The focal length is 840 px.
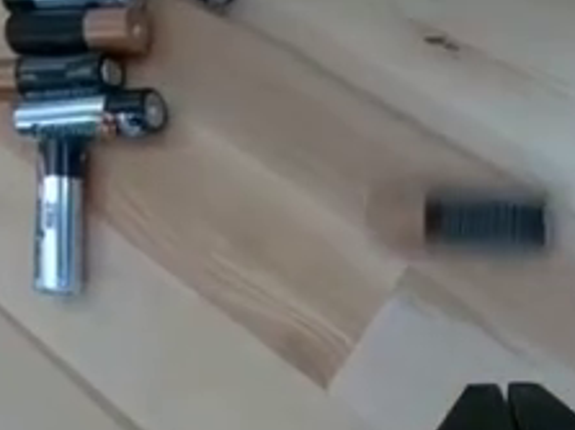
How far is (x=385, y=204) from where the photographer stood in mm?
240

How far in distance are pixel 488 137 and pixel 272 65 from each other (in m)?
0.074

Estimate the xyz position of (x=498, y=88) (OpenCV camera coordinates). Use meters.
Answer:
(0.060, -0.035, 0.232)

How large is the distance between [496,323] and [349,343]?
43 millimetres

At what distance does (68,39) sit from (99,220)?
0.059 metres

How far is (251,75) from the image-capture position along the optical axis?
0.880 feet

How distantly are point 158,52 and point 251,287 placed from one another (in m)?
0.087

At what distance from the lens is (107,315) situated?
0.896 feet

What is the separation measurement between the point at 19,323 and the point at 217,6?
0.400ft

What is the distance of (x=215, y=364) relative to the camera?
0.253 metres

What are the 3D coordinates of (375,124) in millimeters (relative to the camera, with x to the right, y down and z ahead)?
(27, -26, 246)

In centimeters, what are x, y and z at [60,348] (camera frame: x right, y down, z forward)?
(-7.1, 4.4, 27.8)

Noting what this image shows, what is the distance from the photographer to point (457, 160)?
0.764ft

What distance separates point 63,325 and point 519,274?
148 mm

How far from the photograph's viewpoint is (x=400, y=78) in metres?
0.246

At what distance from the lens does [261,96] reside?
26.5 centimetres

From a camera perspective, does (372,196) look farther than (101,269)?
No

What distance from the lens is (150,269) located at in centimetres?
27.0

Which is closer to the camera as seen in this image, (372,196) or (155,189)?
(372,196)

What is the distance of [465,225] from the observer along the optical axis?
0.227 m
